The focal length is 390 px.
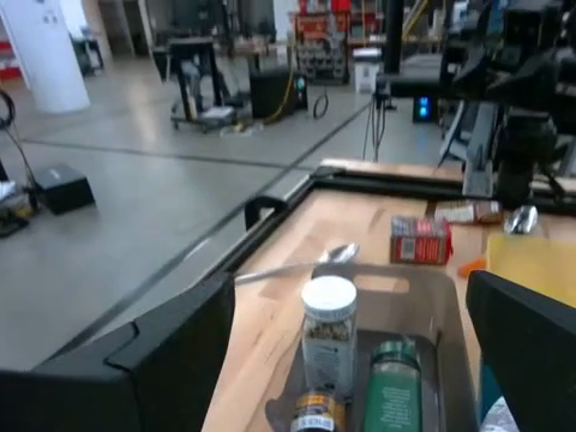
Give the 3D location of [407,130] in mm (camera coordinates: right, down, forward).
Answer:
(1311, -940, 4180)

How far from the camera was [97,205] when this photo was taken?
2.939 m

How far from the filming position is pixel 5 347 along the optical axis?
5.589ft

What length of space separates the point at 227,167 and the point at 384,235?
9.690 feet

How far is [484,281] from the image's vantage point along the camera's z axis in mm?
95

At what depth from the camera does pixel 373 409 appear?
0.939 ft

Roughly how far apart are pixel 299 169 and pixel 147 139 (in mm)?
2011

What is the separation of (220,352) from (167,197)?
301.8 centimetres

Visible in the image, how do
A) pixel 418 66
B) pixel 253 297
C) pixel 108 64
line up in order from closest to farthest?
pixel 253 297 < pixel 418 66 < pixel 108 64

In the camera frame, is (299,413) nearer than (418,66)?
Yes

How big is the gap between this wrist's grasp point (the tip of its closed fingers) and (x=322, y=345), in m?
0.221

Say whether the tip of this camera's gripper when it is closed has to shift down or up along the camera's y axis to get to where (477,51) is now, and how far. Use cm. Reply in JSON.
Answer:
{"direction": "up", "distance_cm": 22.7}

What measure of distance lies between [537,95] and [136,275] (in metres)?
2.036

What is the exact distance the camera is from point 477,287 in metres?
0.098

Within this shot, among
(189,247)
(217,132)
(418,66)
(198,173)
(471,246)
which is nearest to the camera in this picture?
(471,246)

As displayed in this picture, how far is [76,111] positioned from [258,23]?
2745 mm

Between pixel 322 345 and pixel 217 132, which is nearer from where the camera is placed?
pixel 322 345

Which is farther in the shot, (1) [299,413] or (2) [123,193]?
(2) [123,193]

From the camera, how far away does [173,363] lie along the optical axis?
74 millimetres

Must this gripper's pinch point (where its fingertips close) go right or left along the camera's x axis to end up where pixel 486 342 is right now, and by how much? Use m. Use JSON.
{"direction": "right", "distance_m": 0.031}

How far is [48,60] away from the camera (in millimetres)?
4887

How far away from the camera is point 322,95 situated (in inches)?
219.72

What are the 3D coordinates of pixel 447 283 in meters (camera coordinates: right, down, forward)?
(0.156, 0.066, 0.370)

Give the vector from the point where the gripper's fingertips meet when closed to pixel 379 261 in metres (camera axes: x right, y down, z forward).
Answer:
(0.112, 0.044, 0.435)

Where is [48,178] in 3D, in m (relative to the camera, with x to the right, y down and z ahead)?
(-1.766, -0.279, 2.999)

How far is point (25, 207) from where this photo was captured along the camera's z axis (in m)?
2.880

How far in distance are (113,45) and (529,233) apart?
702.7 cm
